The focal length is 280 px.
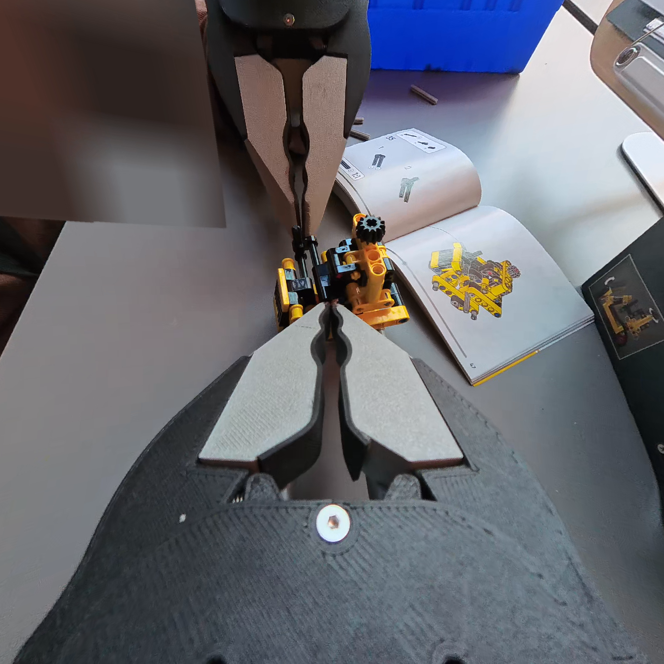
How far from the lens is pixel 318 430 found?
0.077 metres

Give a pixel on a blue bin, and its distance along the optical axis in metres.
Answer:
(460, 32), 0.294 metres

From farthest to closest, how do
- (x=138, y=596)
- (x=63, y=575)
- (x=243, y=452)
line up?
(x=63, y=575)
(x=243, y=452)
(x=138, y=596)

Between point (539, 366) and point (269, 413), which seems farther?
point (539, 366)

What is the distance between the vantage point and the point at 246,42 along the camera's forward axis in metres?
0.152

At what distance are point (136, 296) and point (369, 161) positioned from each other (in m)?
0.213

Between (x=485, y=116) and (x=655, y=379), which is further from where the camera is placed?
(x=485, y=116)

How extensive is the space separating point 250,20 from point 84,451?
0.815 ft

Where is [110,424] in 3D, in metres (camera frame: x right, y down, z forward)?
(-0.126, 0.053, 0.159)

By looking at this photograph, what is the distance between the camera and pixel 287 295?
0.150 meters

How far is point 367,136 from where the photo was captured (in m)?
0.271

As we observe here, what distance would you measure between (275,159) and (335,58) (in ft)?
0.211

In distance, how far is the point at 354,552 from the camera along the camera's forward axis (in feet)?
0.152

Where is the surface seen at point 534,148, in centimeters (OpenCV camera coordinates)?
(19.2, -17.4, 26.5)

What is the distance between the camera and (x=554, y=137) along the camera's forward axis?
27.2 cm

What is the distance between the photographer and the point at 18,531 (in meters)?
0.137

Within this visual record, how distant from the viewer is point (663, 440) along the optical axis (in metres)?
0.140

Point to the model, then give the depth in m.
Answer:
(359, 284), 0.147 m

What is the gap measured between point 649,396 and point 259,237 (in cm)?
26.1
